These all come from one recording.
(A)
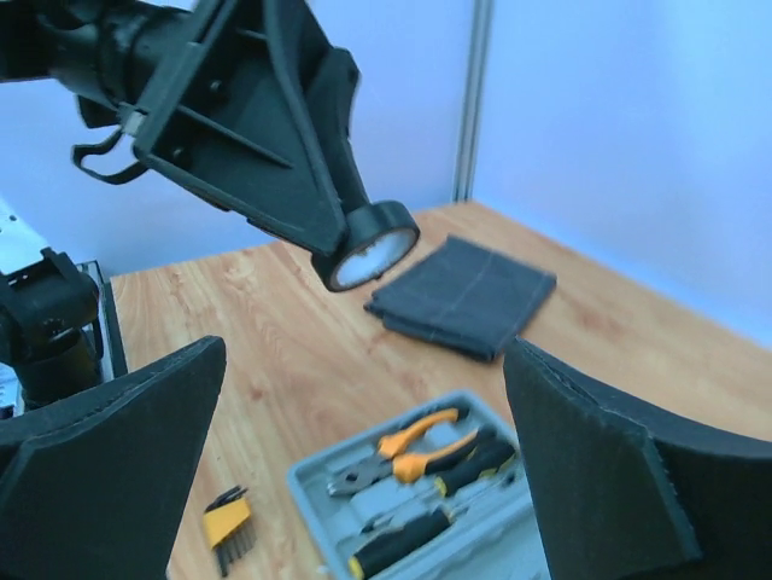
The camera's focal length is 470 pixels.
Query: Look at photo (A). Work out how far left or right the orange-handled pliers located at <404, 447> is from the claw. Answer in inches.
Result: right: 1.0
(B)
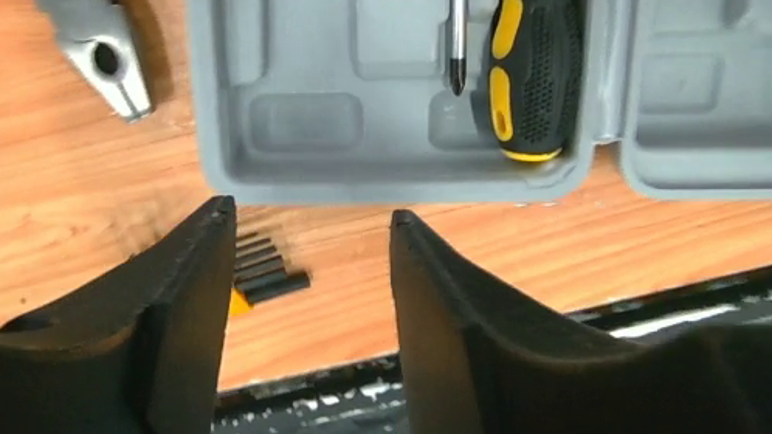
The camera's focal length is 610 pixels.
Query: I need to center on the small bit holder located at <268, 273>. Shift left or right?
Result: left
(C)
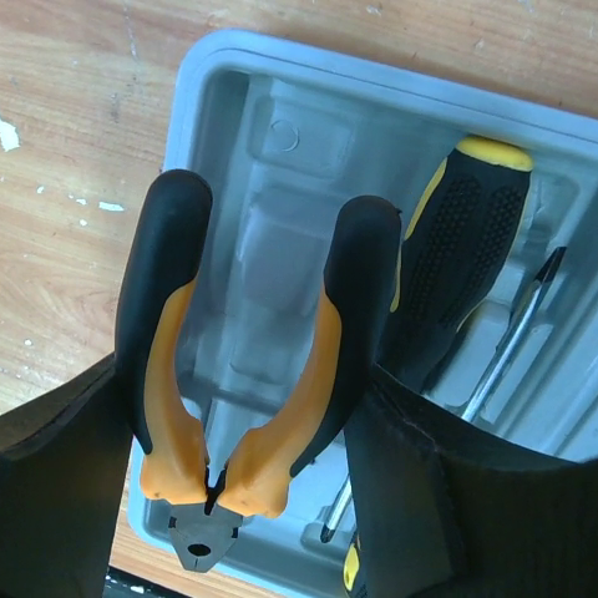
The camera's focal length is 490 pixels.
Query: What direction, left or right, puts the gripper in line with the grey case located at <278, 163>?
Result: right
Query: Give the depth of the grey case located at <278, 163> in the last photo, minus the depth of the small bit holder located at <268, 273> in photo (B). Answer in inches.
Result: -3.2
